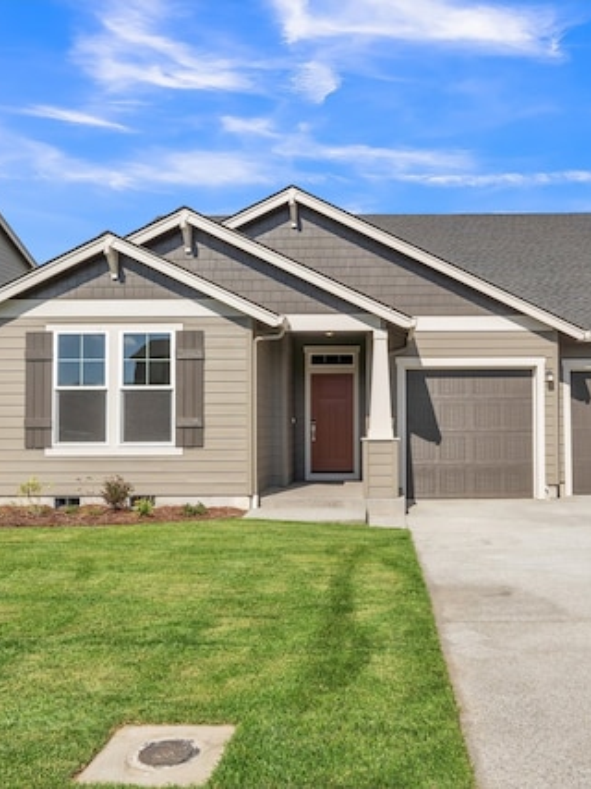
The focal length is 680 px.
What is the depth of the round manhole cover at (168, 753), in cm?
291.6
